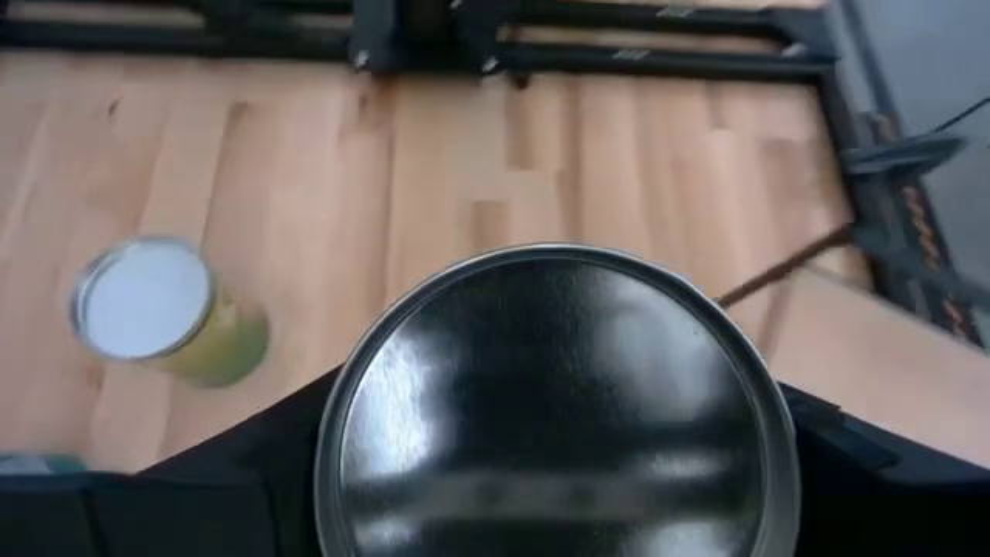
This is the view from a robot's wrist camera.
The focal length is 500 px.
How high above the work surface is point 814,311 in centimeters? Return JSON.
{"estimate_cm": 14.5}
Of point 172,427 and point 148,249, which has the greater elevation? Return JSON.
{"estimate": "point 148,249"}
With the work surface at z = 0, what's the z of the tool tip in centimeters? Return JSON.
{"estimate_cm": 24.6}
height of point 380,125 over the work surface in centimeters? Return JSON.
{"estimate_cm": 0.0}
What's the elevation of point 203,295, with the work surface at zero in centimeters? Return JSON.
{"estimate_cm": 9.6}
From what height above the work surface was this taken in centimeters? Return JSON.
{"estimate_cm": 35.4}
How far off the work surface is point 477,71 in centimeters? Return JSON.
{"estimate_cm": 1.7}
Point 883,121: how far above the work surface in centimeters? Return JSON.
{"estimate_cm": 2.2}
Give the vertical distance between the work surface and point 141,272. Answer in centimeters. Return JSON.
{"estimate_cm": 9.6}
